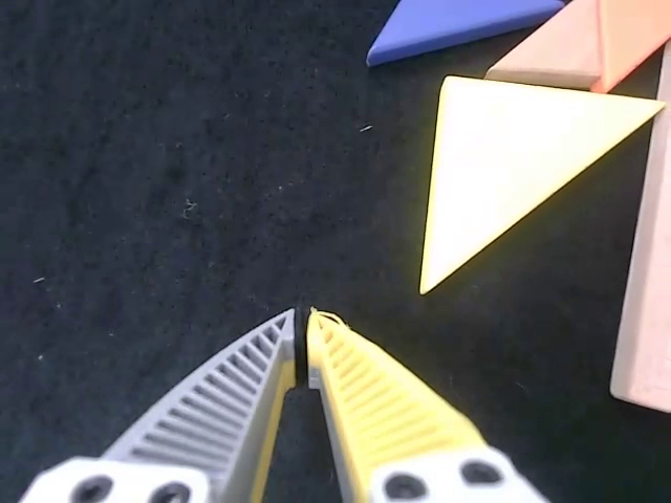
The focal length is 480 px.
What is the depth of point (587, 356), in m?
0.137
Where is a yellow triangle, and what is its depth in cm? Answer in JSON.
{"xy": [503, 167], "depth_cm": 13.8}
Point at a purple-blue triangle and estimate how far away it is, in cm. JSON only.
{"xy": [460, 19], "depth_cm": 15.0}
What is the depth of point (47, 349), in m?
0.140
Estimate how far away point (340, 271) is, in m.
0.143
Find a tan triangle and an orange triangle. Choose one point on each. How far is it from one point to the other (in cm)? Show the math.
Tan triangle: pixel (546, 66), depth ≈ 14.7 cm
Orange triangle: pixel (633, 37), depth ≈ 14.3 cm
Difference in the image plane ≈ 2.6 cm
Depth difference = 14.7 - 14.3 = 0.4 cm
Distance = √(difference in the image plane² + depth difference²) = √(2.6² + 0.4²) = 2.6 cm
